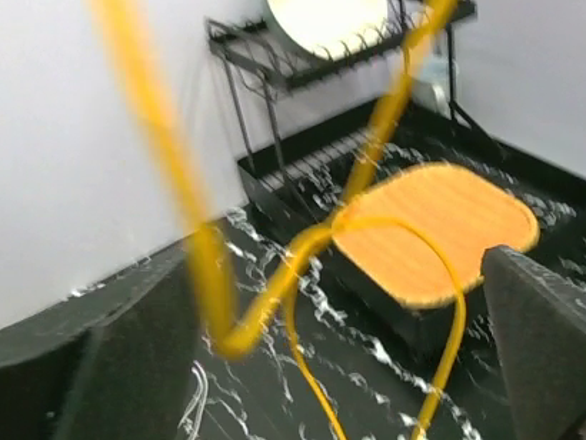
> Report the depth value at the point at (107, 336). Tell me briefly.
The point at (107, 336) sits about 9.1 cm away.
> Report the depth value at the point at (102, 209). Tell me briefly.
The point at (102, 209) sits about 72.0 cm away.
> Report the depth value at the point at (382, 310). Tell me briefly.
The point at (382, 310) sits about 56.4 cm away.
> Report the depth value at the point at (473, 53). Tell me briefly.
The point at (473, 53) sits about 84.8 cm away.
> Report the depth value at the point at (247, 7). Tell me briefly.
The point at (247, 7) sits about 70.0 cm away.
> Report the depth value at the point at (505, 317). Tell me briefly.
The point at (505, 317) sits about 13.2 cm away.
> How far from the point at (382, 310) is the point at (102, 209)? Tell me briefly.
My estimate is 37.6 cm.
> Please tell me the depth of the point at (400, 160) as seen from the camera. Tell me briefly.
Maybe 83.7 cm.
